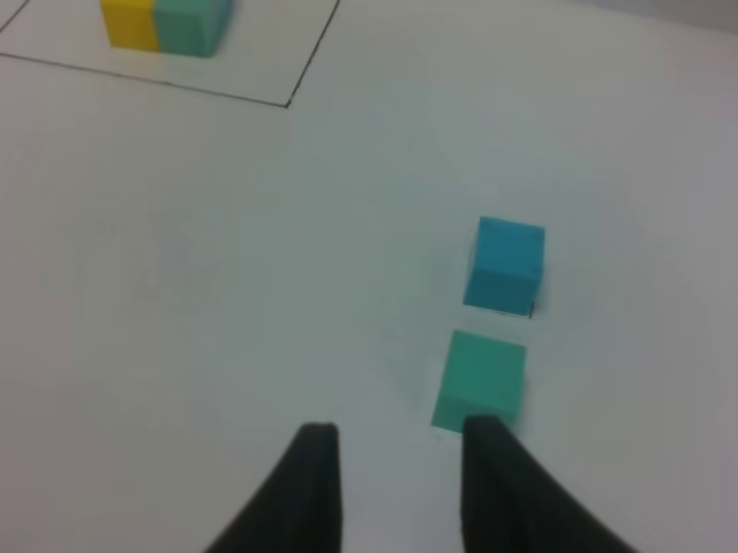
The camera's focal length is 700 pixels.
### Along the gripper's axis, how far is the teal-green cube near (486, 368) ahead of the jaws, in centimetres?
Approx. 21 cm.

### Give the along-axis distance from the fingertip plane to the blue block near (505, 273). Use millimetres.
Approx. 273 mm.

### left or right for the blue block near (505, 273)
Right.

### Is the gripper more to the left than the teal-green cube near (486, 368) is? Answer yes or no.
Yes.

